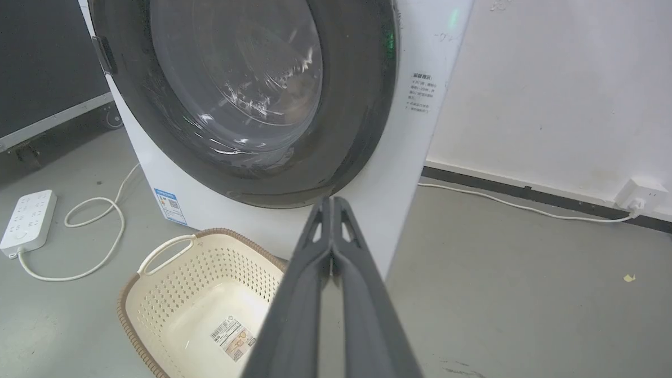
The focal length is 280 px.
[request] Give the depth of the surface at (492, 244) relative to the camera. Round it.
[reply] Around 0.80m.
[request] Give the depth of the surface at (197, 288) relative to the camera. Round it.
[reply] Around 0.59m.
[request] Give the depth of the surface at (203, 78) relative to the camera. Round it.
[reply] Around 0.49m.
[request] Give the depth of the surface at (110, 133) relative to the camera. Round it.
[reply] Around 1.17m.
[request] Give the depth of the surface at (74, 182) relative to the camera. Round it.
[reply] Around 0.89m.
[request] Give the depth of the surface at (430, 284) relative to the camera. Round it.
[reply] Around 0.68m.
